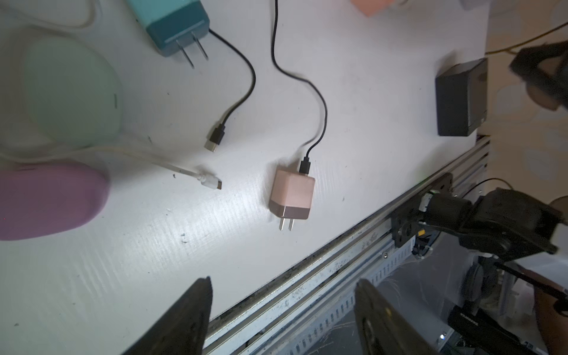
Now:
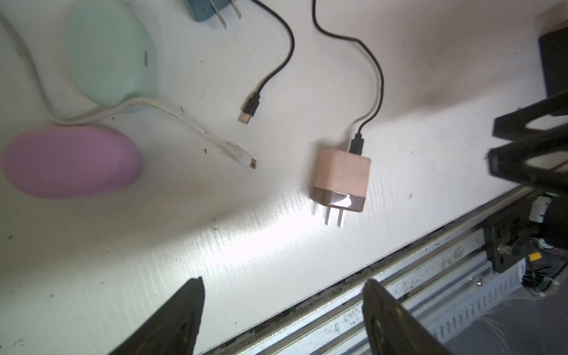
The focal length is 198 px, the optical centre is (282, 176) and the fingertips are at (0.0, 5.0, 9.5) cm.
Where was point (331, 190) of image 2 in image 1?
[284, 205]
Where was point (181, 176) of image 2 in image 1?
[151, 200]
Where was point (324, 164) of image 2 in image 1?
[280, 184]
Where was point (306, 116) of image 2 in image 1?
[265, 141]
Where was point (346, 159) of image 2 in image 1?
[297, 180]
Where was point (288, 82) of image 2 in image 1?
[250, 112]
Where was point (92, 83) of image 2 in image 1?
[59, 129]
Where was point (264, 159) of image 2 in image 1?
[229, 179]
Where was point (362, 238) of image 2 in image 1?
[306, 234]
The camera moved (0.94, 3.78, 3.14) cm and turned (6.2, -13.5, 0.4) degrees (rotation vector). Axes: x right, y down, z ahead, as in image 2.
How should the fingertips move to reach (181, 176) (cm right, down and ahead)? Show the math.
Same point in image 1: (151, 200)
Lens distortion: small
Corrected for the turn = (151, 200) rotated by (-6.2, 13.5, -0.4) degrees = (209, 219)
Disparity in y = 219 - 176 = 43 px
Pixels from centre = 219 - 176 = 43 px
Depth = (focal length * move down - pixels from centre * move ahead) / disparity = (198 * 3.78 - 43 * 3.14) / 43 = (748.44 - 135.02) / 43 = 613.42 / 43 = 14.3 cm
Right of the camera = (x - centre x) * depth / focal length = (181 - 282) * 14.3 / 198 = -7.3 cm
Down from the camera = (y - centre y) * depth / focal length = (176 - 176) * 14.3 / 198 = 0.0 cm
From the fingertips = (right, down, depth) - fingertips = (-7.3, 0.0, 14.3) - (0.0, 5.0, 9.5) = (-7.3, -5.0, 4.8) cm
Would closing now pinch that exact spot? no
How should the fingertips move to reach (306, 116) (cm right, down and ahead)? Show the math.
Same point in image 1: (265, 141)
Lens distortion: small
Corrected for the turn = (265, 141) rotated by (-6.2, 13.5, -0.4) degrees = (312, 163)
Disparity in y = 163 - 116 = 47 px
Pixels from centre = 163 - 176 = -13 px
Depth = (focal length * move down - pixels from centre * move ahead) / disparity = (198 * 3.78 - (-13) * 3.14) / 47 = (748.44 - (-40.82)) / 47 = 789.26 / 47 = 16.8 cm
Right of the camera ≈ 2.0 cm
Down from the camera ≈ -4.8 cm
From the fingertips = (right, down, depth) - fingertips = (2.0, -4.8, 16.8) - (0.0, 5.0, 9.5) = (2.0, -9.8, 7.3) cm
Would closing now pinch that exact spot? no
